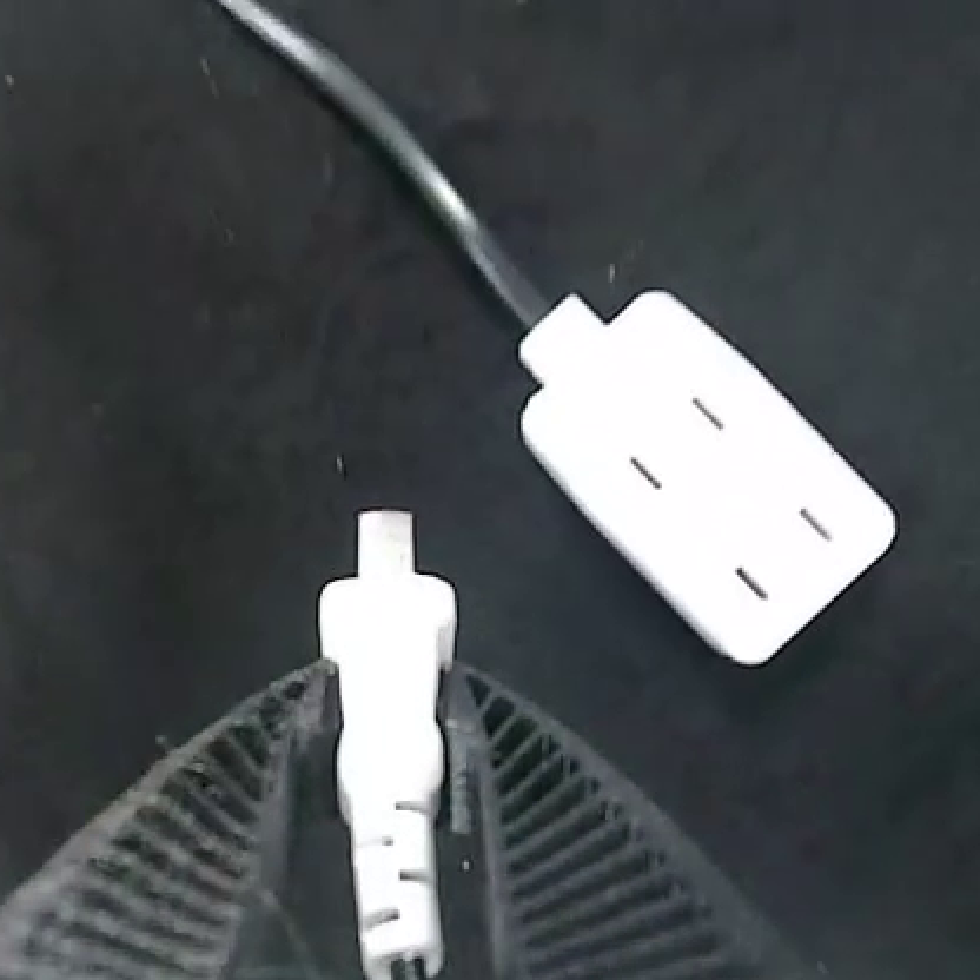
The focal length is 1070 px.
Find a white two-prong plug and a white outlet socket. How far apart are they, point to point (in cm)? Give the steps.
White two-prong plug: at (385, 623), depth: about 12.7 cm
White outlet socket: at (703, 495), depth: about 14.3 cm
Gap across the image: about 4.5 cm
Depth gap = 14.3 - 12.7 = 1.6 cm
Distance = sqrt(gap across the image^2 + depth gap^2) = sqrt(4.5^2 + 1.6^2) = 4.8 cm
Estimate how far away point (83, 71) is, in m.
0.171
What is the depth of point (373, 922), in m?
0.114
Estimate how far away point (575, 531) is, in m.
0.168
